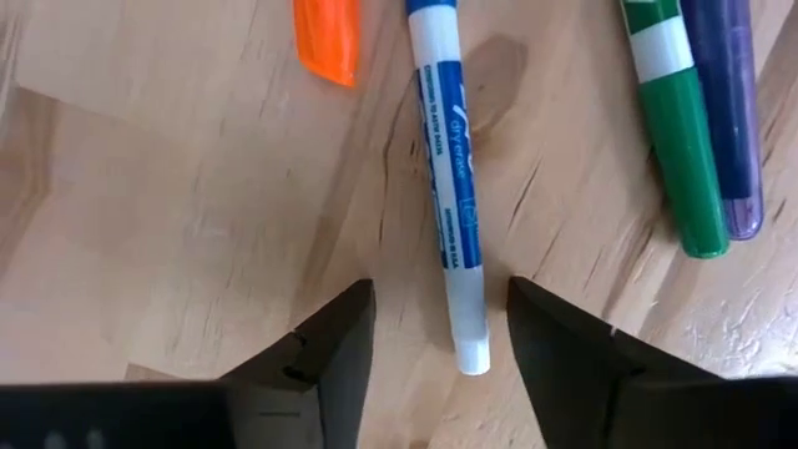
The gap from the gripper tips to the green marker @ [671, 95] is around 68 millimetres.
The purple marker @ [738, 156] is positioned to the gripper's right.
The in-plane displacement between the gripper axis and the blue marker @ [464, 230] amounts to 2 millimetres right and 25 millimetres up.
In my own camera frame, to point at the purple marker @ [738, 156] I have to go up.
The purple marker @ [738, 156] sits 84 millimetres from the camera.
